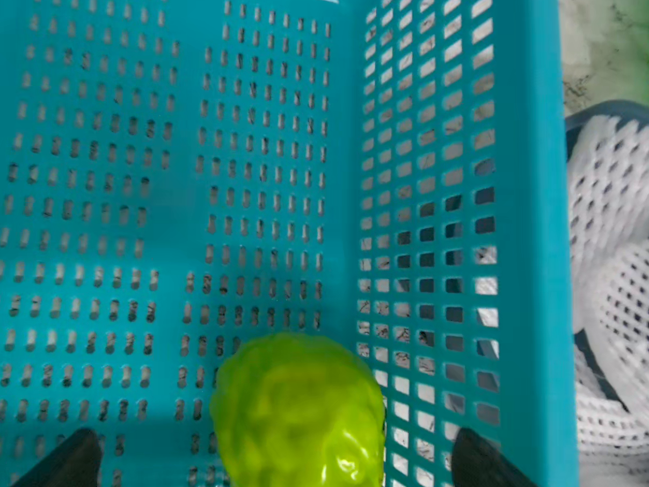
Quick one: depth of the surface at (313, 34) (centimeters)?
Estimated at 22 cm.
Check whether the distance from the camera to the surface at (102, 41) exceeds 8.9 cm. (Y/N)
Y
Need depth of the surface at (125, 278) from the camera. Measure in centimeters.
17 cm from the camera.
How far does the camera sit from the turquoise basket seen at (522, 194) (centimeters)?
It's 14 cm away.
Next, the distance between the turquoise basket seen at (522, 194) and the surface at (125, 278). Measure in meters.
About 0.17 m apart.
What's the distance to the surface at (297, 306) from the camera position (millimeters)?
The camera is 201 mm from the surface at (297, 306).
